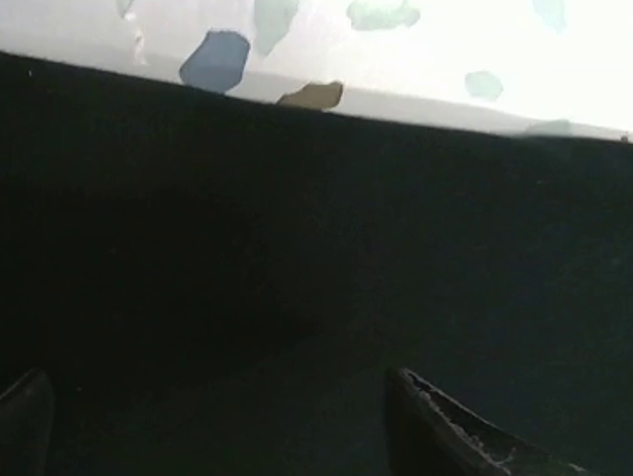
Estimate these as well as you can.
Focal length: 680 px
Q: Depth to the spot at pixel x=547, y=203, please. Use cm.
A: 18.5 cm
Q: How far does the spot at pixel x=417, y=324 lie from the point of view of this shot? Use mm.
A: 182 mm
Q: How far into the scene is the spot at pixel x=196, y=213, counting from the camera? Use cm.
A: 14.5 cm
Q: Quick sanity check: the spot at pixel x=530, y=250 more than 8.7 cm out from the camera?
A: Yep
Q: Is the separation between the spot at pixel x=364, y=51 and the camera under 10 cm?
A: Nope
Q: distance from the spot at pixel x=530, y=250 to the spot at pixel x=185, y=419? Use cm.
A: 10.2 cm
